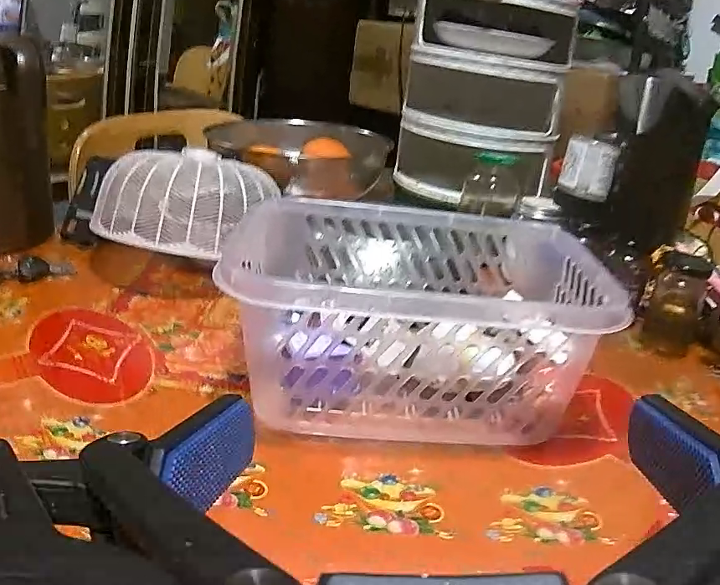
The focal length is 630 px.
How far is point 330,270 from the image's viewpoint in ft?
1.85

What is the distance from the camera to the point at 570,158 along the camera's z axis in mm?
699

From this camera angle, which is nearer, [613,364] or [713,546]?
[713,546]

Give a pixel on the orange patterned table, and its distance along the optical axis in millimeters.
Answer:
(398, 495), 408 millimeters

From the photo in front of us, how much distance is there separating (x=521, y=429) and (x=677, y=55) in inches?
48.17

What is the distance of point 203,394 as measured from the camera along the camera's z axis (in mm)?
494

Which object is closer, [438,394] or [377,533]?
[377,533]

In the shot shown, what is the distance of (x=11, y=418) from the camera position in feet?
1.39

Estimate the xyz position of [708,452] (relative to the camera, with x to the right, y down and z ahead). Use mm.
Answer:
(61, 30, 96)

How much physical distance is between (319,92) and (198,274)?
3.323ft

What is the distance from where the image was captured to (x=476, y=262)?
56.4 cm

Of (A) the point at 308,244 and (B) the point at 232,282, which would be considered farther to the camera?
(A) the point at 308,244

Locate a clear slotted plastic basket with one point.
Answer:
(415, 311)

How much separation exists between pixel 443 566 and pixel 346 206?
319mm

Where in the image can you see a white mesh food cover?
(181, 194)

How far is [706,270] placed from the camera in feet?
1.91

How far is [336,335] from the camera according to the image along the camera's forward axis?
0.41 m

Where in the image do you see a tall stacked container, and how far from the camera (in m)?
[498,18], 0.763 m

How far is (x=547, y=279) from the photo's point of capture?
1.808 ft

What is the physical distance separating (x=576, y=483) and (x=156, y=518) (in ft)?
1.35

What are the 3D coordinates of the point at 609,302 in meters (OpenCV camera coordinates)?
(0.179, 0.009, 0.424)
